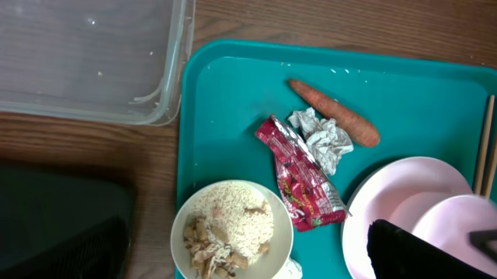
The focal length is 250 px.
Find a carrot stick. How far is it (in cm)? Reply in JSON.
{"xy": [361, 130], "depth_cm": 27.8}
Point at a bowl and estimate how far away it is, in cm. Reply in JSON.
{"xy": [269, 263], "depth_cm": 26.6}
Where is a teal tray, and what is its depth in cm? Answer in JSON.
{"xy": [420, 97], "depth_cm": 31.8}
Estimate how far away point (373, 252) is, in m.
0.09
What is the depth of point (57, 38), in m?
0.25
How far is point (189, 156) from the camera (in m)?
0.27
